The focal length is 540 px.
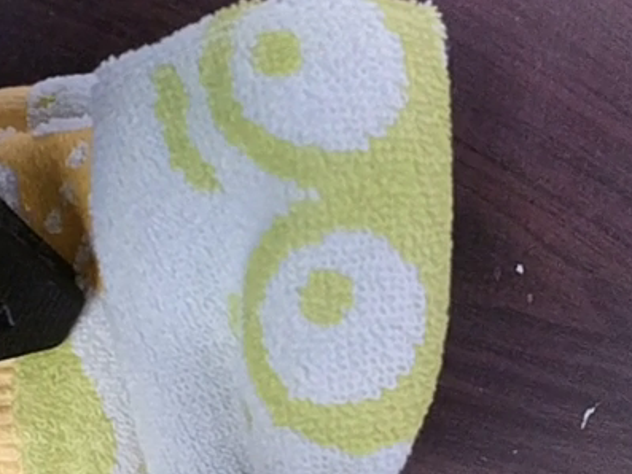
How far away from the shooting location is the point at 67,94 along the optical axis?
10.1 cm

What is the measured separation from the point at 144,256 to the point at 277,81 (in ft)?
0.118

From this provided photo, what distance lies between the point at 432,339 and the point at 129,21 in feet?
0.329

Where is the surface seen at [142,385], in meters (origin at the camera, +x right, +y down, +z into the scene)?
(-0.031, 0.027, 0.093)

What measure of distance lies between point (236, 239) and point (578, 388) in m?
0.109

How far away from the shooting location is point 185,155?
7.7cm

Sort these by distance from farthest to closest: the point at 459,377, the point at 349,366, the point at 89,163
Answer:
the point at 459,377 > the point at 89,163 > the point at 349,366

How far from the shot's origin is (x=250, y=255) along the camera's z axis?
7.5 centimetres

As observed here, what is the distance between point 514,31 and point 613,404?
10.9cm

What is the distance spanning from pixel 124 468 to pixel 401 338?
0.221ft

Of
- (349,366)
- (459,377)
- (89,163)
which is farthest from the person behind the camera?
(459,377)

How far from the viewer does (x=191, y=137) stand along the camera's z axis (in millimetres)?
76

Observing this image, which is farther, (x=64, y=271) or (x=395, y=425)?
(x=64, y=271)

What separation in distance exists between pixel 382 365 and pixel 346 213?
0.021 meters

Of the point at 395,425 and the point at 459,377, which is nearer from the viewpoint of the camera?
the point at 395,425

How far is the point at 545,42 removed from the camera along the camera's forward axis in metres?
0.132

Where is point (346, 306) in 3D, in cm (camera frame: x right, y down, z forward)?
(0.4, 0.9, 7.0)

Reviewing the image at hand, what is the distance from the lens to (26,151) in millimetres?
96

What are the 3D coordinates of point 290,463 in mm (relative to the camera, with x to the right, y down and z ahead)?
(-3, 31, 70)

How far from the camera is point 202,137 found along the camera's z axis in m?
0.075

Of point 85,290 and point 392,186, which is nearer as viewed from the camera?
point 392,186

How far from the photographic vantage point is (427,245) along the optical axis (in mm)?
72

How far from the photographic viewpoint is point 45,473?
0.323 ft
